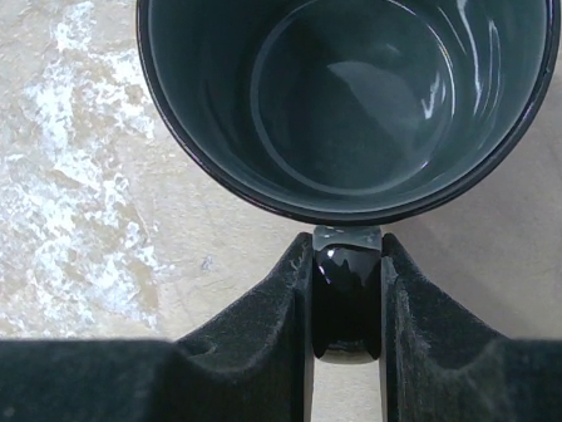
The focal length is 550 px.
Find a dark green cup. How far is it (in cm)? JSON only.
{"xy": [348, 19], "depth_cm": 17.1}
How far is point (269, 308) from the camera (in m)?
0.092
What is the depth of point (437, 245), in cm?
20.6
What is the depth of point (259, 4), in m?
0.155
